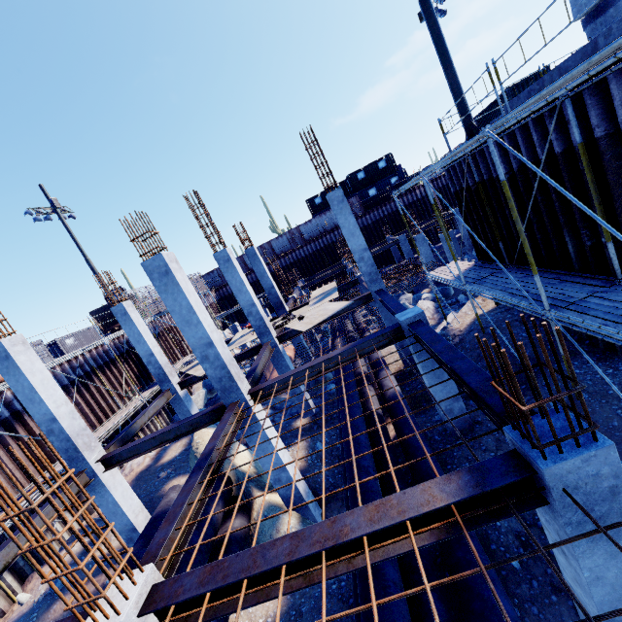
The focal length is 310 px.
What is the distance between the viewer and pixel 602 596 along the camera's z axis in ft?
9.60

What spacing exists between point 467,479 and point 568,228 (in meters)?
7.23

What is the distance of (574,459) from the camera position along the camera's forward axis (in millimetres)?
2623

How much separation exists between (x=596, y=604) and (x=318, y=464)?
946 centimetres

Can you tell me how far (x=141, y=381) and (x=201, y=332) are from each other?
611 inches

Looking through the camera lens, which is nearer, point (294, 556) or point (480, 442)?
point (294, 556)

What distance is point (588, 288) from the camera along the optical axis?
6.85 m

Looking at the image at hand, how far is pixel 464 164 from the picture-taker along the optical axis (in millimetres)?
10359

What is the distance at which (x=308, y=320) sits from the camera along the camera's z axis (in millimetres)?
13078

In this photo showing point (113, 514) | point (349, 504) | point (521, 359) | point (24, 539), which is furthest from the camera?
point (113, 514)

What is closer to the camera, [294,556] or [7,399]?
[294,556]

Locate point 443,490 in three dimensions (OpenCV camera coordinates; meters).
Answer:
(1.31, 1.77, 3.07)

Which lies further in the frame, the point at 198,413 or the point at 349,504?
the point at 198,413

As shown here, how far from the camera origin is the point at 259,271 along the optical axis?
17422 mm

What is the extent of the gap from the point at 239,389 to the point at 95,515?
11691 mm

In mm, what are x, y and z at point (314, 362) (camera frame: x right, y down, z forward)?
(89, 1336, 8141)

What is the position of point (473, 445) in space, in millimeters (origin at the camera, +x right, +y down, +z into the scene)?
(3989, 3299, 7621)

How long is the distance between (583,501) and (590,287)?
602 centimetres

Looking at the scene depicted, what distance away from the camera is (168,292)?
7582 mm

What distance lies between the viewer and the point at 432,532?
10.2 ft

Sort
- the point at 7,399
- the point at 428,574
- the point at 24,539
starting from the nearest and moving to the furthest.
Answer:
the point at 428,574
the point at 24,539
the point at 7,399

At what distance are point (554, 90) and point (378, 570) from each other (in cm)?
819

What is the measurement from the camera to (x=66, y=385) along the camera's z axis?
1548cm
